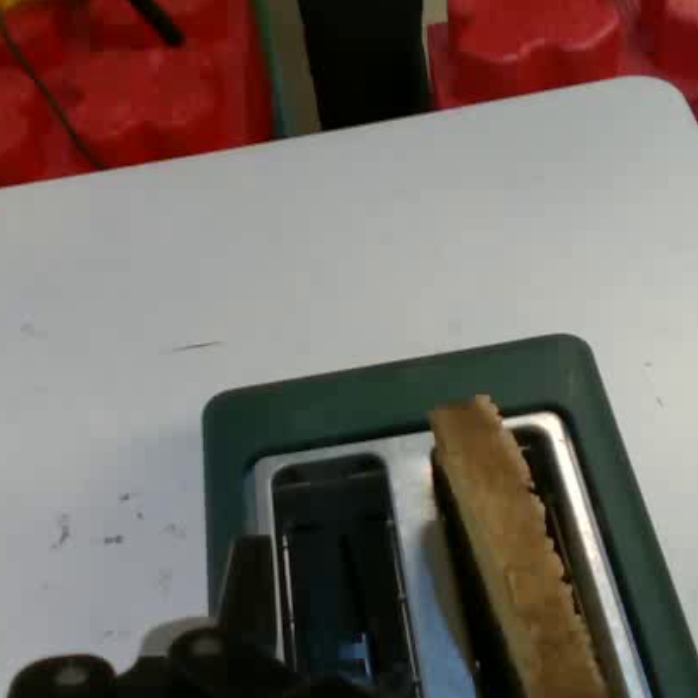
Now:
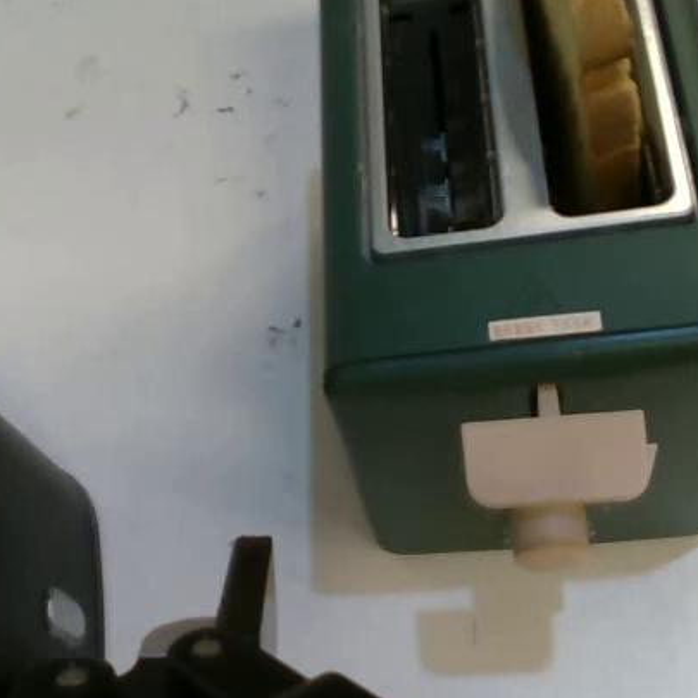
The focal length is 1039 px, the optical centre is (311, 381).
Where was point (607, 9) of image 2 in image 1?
[571, 668]
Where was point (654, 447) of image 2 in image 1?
out of view
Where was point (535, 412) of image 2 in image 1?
out of view
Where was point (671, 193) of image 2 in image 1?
out of view
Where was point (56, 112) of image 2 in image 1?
out of view
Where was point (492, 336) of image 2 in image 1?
out of view
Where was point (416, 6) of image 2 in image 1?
[323, 515]
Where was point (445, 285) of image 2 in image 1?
out of view
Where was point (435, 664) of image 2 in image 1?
out of view
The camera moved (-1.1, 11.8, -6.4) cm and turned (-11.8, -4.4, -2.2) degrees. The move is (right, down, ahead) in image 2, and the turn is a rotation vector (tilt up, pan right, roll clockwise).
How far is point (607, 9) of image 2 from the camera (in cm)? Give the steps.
Same point in image 1: (571, 668)
Lens distortion: small
Without the rotation = (571, 668) rotated by (11.8, 4.4, 2.2) degrees = (640, 462)
Parallax in y = 462 - 9 = 453 px
Pixels from centre = 462 - 381 = 81 px
Depth = (focal length · move down - pixels from centre · move ahead) / parallax = (1039 · 11.8 - 81 · (-6.4)) / 453 = (12260.2 - (-518.4)) / 453 = 12778.6 / 453 = 28.2 cm
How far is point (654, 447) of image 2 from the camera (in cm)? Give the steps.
Same point in image 1: out of view, so can't triangulate
Depth ≈ 33.2 cm
